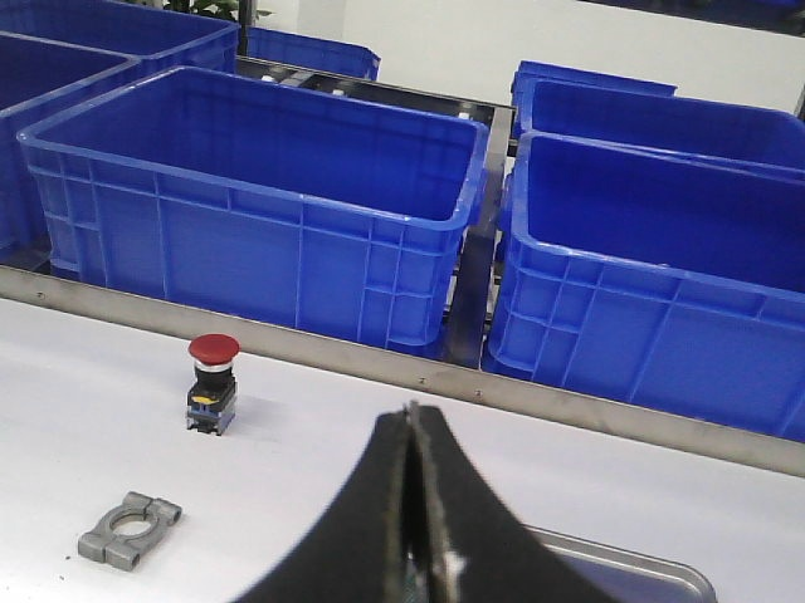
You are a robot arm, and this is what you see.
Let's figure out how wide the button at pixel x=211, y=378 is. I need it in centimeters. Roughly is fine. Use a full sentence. The real-world width of the button at pixel x=211, y=378 is close to 3 centimeters.
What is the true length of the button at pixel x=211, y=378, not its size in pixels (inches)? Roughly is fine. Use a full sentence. Taking its longest dimension, the button at pixel x=211, y=378 measures about 3 inches.
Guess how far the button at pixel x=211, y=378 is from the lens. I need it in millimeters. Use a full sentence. The estimated depth of the button at pixel x=211, y=378 from the camera is 494 millimeters.
